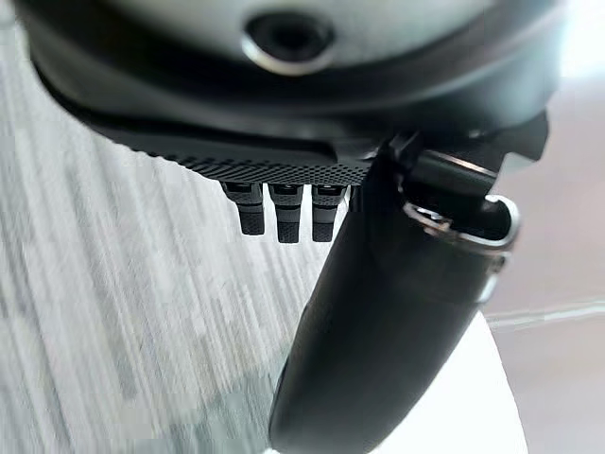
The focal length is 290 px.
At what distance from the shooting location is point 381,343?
0.244 ft

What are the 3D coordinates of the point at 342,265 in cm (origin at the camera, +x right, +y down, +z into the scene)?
(0.7, 0.7, 7.6)

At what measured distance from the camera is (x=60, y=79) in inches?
2.09

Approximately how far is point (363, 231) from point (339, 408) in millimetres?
57

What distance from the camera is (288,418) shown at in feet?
0.34

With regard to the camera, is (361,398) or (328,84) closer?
(328,84)

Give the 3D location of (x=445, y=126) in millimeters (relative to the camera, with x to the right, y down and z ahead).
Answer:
(27, -24, 61)

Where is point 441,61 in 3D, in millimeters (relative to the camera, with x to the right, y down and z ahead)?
(22, -31, 50)

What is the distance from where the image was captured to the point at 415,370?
0.253 ft

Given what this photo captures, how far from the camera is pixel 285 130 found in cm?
6.3

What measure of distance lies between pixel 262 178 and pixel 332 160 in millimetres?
30

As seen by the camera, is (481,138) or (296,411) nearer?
(481,138)

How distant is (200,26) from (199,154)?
0.104 feet

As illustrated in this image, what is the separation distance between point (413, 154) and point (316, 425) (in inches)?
3.53

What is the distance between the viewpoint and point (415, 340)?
73 mm

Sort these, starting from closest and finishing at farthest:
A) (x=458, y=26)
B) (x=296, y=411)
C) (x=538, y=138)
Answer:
(x=458, y=26), (x=538, y=138), (x=296, y=411)

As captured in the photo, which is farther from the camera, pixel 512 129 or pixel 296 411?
pixel 296 411

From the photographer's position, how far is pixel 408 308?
0.226ft

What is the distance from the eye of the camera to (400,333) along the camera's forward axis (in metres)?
0.07

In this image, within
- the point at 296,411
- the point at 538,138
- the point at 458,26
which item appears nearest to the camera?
the point at 458,26

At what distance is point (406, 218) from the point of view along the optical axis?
6.3 cm

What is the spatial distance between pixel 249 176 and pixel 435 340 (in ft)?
0.24
